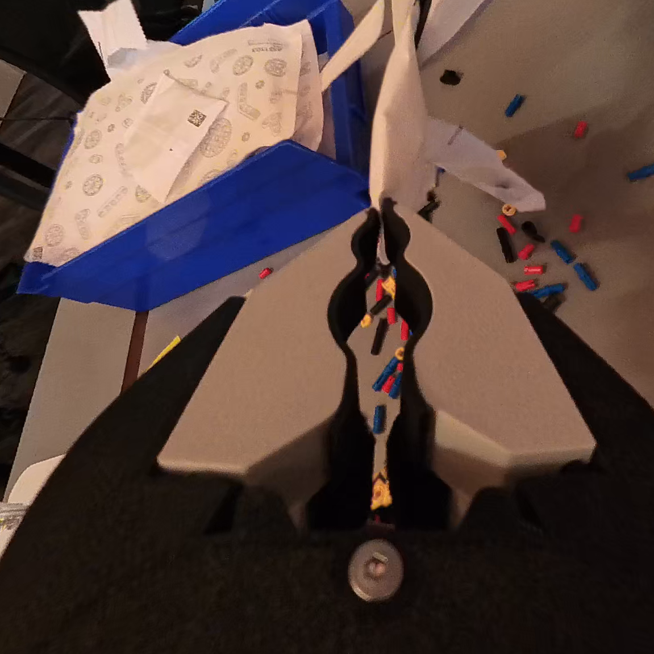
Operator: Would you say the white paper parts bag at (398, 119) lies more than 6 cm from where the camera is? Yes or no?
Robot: yes
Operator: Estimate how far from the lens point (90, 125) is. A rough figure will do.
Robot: Around 41 cm.
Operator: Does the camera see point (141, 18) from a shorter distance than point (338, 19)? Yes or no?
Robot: no
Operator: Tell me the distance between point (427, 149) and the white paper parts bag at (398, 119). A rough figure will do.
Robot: Somewhere around 4 cm.
